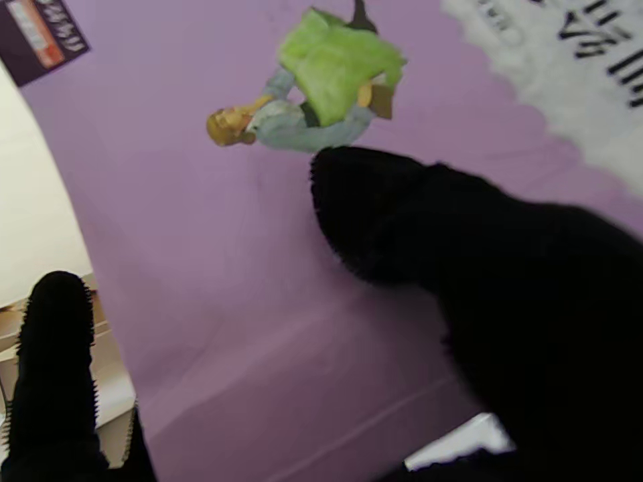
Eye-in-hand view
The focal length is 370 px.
- 3D dist the point at (3, 363) to the point at (41, 219): 0.360 m
- the point at (41, 219) vs the point at (3, 363) farther: the point at (3, 363)
- the point at (53, 233) depth (from camera): 0.284 m
- the point at (75, 247) depth value: 0.330 m
- the point at (45, 215) minus the point at (28, 143) depth: 0.074 m
- estimated 3D distance, the point at (53, 233) to the point at (45, 215): 0.042 m
- the point at (63, 223) z-depth: 0.274 m
